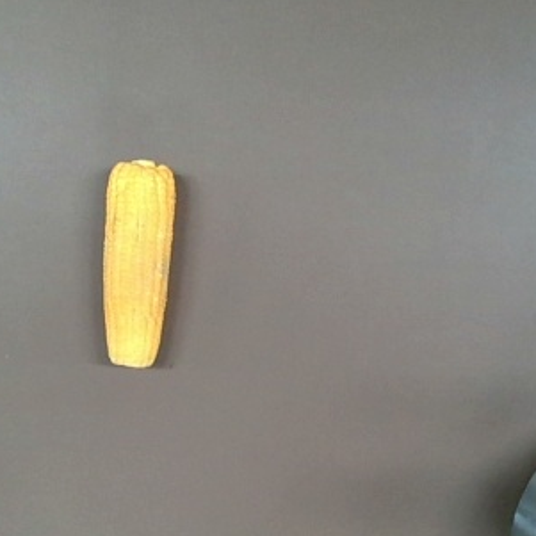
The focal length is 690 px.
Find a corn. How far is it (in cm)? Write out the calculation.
Location: (143, 186)
Opposite edges: (128, 365), (144, 161)
Apparent size = sqrt((144 - 128)**2 + (365 - 161)**2) = 205 px
True size ~ 15.3 cm
Depth = focal length * true size / apparent size = 690 * 15.3 / 205 = 51.5 cm
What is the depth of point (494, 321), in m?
0.565
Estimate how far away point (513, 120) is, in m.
0.533
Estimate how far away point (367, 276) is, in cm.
55.6
